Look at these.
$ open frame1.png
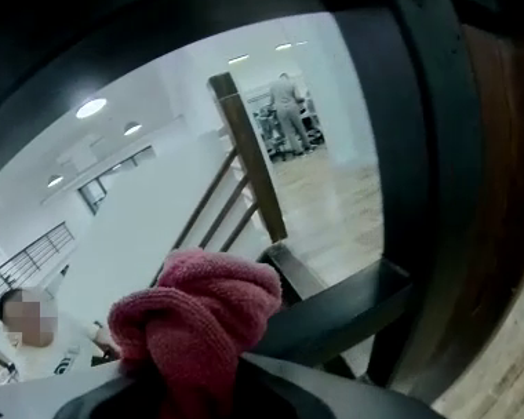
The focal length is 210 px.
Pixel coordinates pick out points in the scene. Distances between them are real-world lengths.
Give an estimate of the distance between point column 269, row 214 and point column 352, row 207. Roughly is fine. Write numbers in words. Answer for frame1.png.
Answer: Eighty-eight centimetres
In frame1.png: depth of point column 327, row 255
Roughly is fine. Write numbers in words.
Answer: One hundred fifty-four centimetres
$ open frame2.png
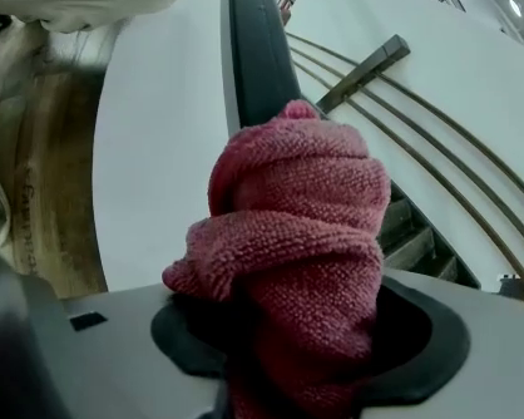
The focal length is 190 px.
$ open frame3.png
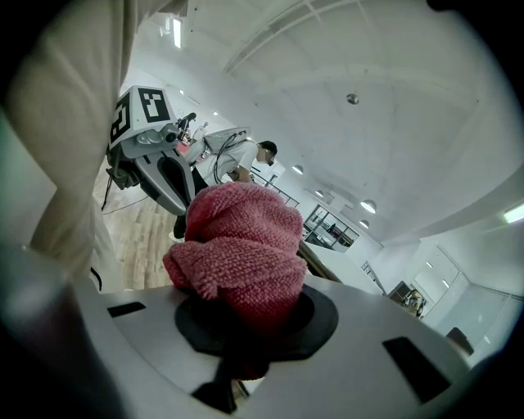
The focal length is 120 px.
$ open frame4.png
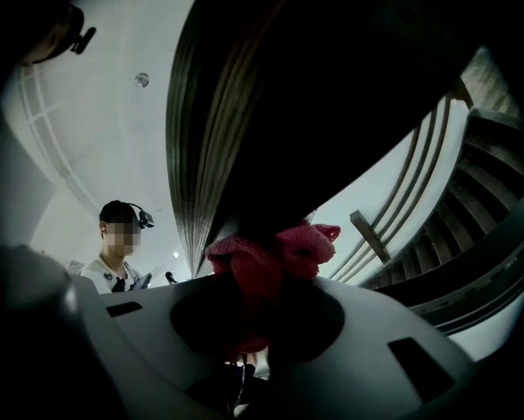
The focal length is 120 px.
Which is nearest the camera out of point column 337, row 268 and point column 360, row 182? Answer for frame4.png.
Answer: Point column 360, row 182
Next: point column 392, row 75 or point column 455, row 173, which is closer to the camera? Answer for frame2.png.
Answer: Point column 455, row 173
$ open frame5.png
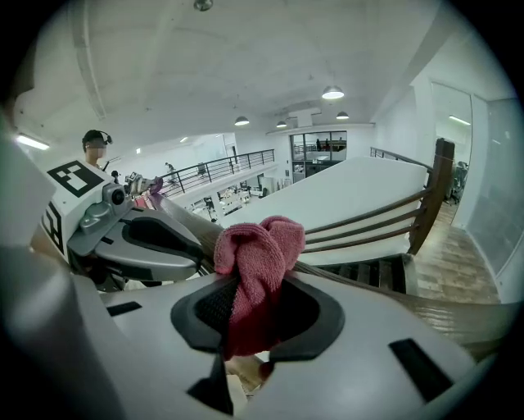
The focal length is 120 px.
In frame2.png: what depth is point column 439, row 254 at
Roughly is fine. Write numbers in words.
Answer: One hundred six centimetres
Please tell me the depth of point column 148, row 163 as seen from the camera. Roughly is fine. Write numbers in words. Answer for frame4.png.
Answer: Two hundred forty-three centimetres
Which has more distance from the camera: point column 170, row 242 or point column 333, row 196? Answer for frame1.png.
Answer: Point column 333, row 196
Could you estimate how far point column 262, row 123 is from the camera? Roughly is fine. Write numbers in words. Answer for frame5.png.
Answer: Six hundred fifty centimetres
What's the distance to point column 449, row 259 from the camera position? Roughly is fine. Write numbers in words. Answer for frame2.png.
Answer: Ninety-four centimetres
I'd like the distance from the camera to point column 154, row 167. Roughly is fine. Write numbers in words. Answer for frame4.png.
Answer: Two hundred sixty-nine centimetres
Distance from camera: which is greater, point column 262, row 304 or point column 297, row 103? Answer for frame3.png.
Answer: Point column 297, row 103
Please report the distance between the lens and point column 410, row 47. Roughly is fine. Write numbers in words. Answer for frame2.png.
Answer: Ninety-nine centimetres
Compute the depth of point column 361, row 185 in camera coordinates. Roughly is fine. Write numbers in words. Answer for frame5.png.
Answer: One hundred nineteen centimetres
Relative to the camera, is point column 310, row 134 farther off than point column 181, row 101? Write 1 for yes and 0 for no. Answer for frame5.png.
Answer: 1
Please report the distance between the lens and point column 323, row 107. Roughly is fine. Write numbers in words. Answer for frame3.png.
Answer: Two hundred seventy-six centimetres
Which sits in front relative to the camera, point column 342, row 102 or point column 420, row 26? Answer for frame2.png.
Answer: Point column 420, row 26
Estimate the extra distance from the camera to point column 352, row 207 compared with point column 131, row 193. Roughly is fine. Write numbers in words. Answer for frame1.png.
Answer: Sixty-six centimetres
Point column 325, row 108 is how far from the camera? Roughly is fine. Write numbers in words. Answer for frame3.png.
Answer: Two hundred seventy-five centimetres
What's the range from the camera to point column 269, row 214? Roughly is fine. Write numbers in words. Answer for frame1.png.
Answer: One hundred sixty-eight centimetres
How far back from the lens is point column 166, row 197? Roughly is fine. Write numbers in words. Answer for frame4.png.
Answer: Three hundred forty-six centimetres
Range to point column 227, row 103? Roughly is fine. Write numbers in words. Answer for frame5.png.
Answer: Four hundred fourteen centimetres
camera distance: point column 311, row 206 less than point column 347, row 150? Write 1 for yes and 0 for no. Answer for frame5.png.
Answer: 1
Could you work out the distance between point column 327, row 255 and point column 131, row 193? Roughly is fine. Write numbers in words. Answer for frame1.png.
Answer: One hundred fifty-three centimetres
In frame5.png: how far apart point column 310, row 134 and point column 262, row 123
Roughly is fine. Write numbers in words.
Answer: Three hundred ten centimetres
